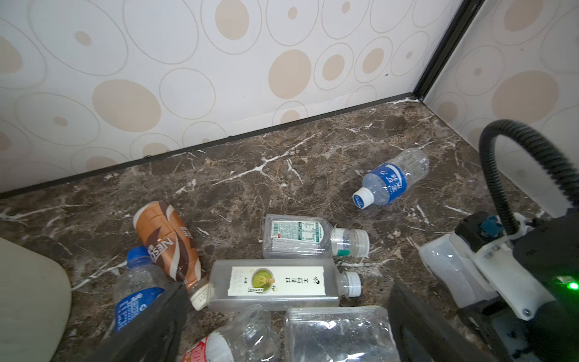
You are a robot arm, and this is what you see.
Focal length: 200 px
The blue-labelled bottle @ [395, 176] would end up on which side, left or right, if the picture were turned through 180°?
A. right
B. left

B.

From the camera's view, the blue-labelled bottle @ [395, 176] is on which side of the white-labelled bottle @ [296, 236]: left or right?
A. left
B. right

B.

